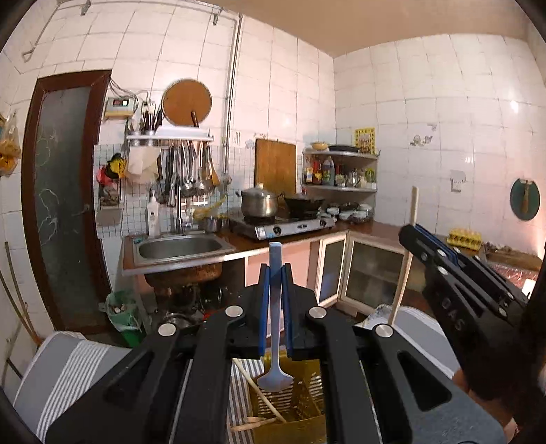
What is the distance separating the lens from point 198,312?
124.3 centimetres

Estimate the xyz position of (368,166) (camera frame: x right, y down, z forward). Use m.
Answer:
(0.960, -0.551, 1.969)

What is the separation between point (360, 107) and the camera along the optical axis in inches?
76.98

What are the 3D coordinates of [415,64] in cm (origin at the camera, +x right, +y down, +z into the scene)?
(139.8, -153.2, 131.7)

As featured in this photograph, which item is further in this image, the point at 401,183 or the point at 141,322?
the point at 401,183

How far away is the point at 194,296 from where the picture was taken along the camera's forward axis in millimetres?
1264

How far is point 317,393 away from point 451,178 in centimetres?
192.3

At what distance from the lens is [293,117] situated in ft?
6.10

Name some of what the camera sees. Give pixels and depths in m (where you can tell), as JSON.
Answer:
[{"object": "sink", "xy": [181, 247], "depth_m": 1.095}, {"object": "yellow utensil basket", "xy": [292, 407]}, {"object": "dark door", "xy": [62, 204]}, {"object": "pale blue spoon", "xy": [275, 330]}]

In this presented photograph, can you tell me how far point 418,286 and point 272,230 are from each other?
43.41 inches

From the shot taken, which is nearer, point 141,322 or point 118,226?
point 141,322

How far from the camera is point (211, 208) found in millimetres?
1485

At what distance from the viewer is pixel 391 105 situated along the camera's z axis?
1.67 meters

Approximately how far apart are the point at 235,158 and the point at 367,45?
2.01 metres

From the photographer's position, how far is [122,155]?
1.03 m

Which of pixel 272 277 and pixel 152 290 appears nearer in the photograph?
pixel 272 277

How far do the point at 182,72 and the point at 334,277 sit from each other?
77.66 inches

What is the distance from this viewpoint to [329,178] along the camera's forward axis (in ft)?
6.46
